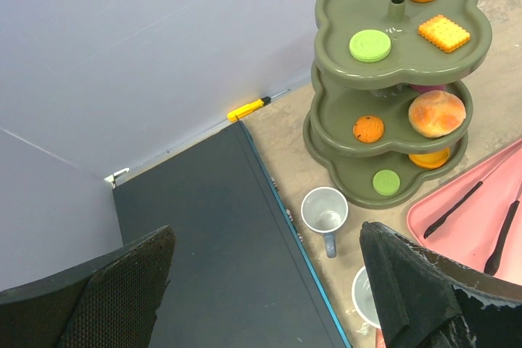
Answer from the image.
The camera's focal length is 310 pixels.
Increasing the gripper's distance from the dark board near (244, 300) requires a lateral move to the right.
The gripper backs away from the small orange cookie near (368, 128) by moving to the left.
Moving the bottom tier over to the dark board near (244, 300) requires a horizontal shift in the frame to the left.
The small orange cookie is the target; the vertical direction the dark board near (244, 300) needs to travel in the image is up.
